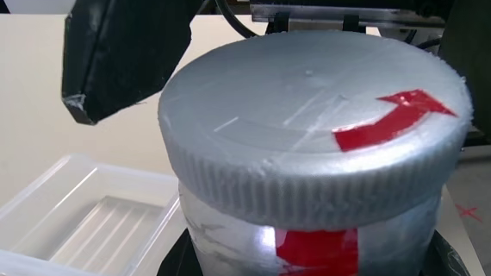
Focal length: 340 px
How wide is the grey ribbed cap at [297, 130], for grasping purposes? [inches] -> approximately 2.0 in
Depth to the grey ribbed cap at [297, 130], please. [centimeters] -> approximately 5.5 cm
